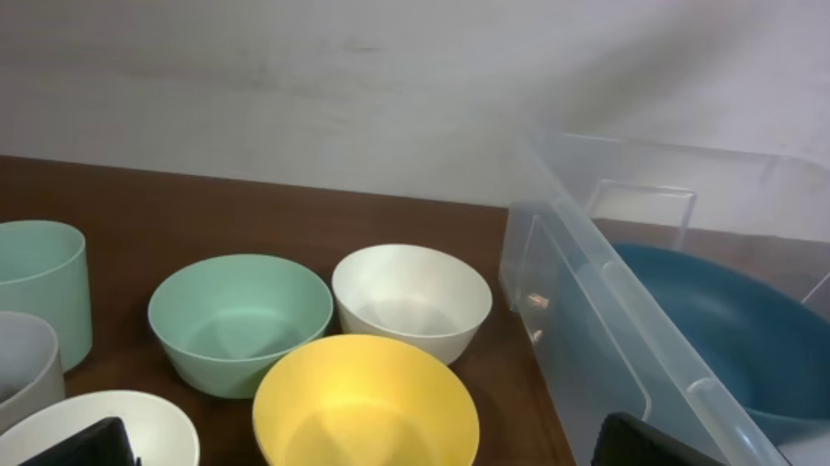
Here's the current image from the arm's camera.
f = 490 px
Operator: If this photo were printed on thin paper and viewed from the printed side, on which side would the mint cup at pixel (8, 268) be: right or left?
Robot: left
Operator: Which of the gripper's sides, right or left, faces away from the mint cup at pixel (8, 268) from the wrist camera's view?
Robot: right
